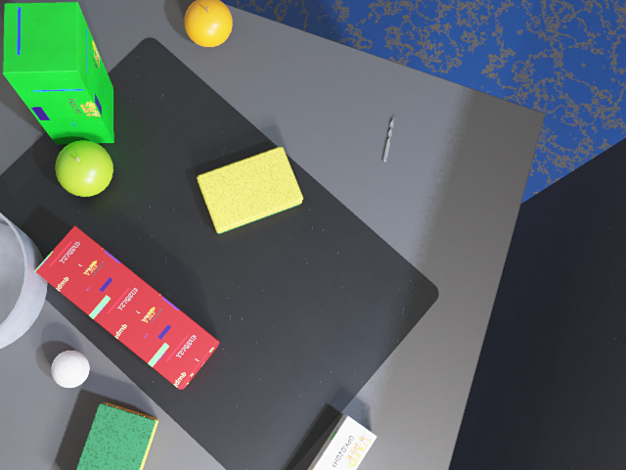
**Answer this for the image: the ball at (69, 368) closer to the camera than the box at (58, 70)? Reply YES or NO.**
NO

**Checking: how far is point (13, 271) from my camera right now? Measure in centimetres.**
Approx. 86.2 centimetres

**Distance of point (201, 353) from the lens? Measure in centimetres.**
Approx. 80.2 centimetres

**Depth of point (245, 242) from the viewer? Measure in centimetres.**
Approx. 90.3 centimetres

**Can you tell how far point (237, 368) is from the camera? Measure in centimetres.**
Approx. 87.1 centimetres

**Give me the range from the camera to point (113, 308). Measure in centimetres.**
Approx. 80.1 centimetres

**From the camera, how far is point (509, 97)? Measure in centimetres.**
Approx. 190.9 centimetres

